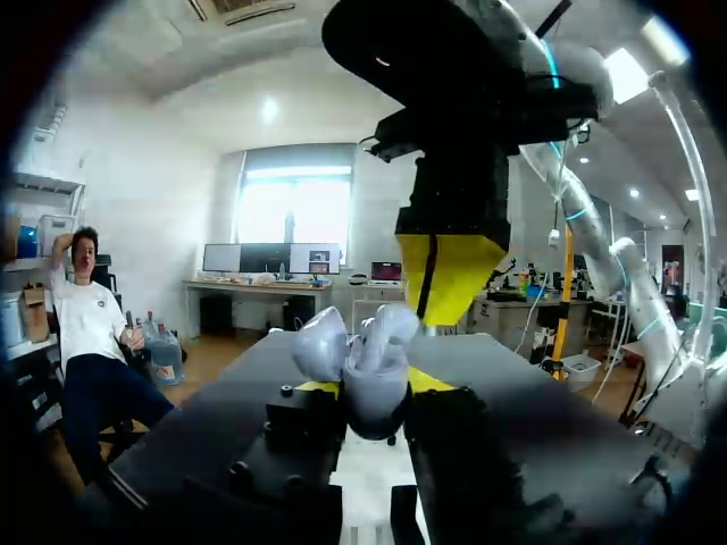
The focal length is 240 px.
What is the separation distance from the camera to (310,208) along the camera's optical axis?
9.502ft

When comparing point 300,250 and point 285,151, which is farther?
point 285,151

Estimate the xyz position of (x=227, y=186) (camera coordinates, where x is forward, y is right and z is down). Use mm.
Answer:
(2704, -2038, -1265)

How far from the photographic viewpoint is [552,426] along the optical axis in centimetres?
21.8

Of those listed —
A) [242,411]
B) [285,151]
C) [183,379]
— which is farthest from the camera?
[285,151]

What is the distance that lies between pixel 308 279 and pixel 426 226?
2.450 meters

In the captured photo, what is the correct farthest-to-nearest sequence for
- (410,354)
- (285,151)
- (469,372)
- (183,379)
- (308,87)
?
(285,151) → (308,87) → (183,379) → (410,354) → (469,372)

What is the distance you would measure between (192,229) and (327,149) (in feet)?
6.585

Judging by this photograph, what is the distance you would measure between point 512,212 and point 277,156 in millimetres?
3269

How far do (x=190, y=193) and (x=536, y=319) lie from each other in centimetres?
370.1

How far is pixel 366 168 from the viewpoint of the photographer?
110.75 inches

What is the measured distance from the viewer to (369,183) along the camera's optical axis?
2827 millimetres

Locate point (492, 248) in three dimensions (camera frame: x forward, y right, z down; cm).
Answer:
(7.6, 4.1, -1.0)

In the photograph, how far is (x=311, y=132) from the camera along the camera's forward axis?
245.3 cm

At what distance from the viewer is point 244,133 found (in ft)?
7.368

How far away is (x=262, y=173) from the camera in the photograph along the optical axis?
9.254 feet

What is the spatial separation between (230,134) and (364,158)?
1792mm

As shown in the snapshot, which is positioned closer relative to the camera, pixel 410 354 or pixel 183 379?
pixel 410 354

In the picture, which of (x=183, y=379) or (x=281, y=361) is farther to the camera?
(x=183, y=379)

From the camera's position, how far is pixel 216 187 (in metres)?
2.595

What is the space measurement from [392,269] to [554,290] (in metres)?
2.183

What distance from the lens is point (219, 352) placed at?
1.988 meters

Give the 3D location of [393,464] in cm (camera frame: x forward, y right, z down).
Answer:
(19.6, 2.1, 19.9)
